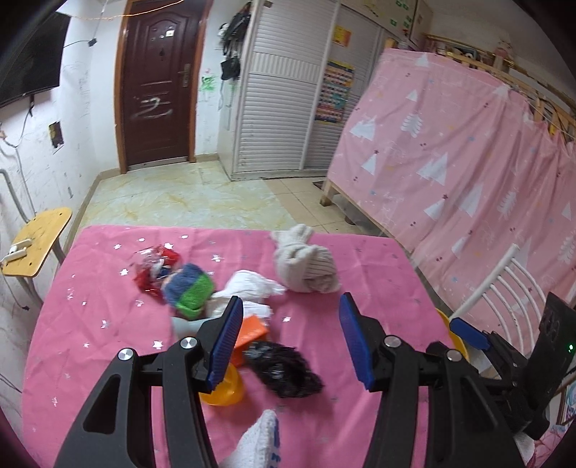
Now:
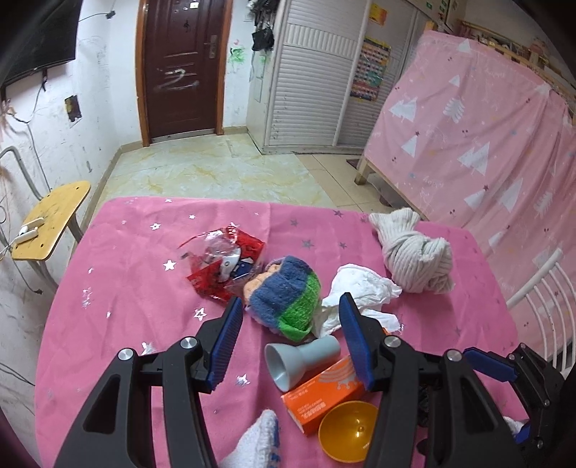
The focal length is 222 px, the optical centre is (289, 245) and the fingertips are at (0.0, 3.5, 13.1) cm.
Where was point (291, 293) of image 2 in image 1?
[185, 285]
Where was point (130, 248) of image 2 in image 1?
[100, 261]
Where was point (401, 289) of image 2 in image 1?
[286, 289]
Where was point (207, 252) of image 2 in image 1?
[143, 261]
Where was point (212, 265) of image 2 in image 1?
[146, 270]
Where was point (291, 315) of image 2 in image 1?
[184, 299]
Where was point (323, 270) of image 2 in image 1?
[223, 275]
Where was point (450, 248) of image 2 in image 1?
[327, 253]
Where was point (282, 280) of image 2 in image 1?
[180, 277]
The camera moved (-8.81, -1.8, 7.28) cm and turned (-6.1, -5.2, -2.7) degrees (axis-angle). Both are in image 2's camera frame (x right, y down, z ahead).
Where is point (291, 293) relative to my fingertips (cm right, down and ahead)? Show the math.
Match in image 1: (185, 285)
Lens distortion: too large to triangulate
Estimated depth ~ 14.2 cm
Right of the camera = (x - centre x) * depth / focal length = (291 - 289) * 14.2 / 222 = 0.1 cm
Down from the camera = (y - centre y) * depth / focal length = (293 - 245) * 14.2 / 222 = 3.1 cm
Offset = (right, down, depth) - fingertips = (0.1, 3.1, 14.2) - (0.0, 3.5, 13.1) = (0.1, -0.4, 1.1) cm
Between the fingers? maybe
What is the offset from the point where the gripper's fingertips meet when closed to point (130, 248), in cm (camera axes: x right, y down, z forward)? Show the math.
Match in image 1: (100, 261)
Lens distortion: too large to triangulate
Estimated depth ~ 17.7 cm
Right of the camera ~ -15.7 cm
Down from the camera ~ 0.3 cm
Offset = (right, down, depth) - fingertips = (-15.7, 0.3, 17.7) - (0.0, 3.5, 13.1) = (-15.7, -3.2, 4.6) cm
Between the fingers? no
